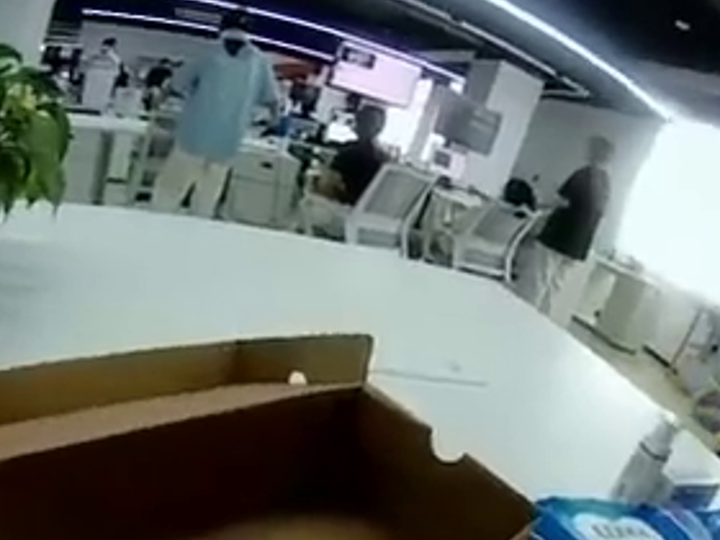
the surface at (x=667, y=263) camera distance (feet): 14.5
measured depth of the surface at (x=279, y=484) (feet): 1.1
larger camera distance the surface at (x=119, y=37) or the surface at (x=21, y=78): surface at (x=119, y=37)
